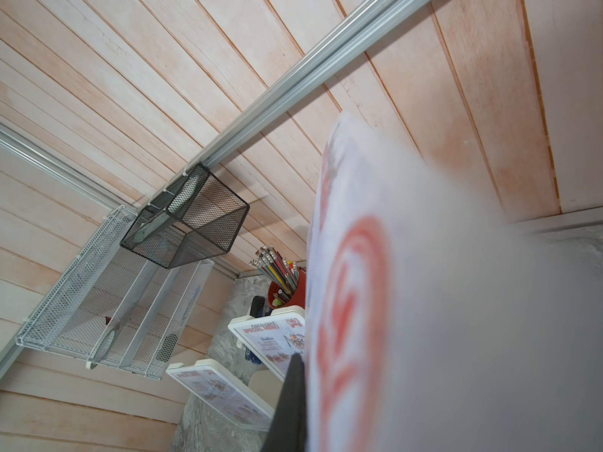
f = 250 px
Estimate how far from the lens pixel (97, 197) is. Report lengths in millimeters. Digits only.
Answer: 731
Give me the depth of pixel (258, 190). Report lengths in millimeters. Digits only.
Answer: 567
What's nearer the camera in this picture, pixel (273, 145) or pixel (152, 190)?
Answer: pixel (273, 145)
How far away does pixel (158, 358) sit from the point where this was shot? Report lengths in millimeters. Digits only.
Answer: 689
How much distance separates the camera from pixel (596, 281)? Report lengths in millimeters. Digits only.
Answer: 310
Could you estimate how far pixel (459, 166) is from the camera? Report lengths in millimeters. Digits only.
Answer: 379
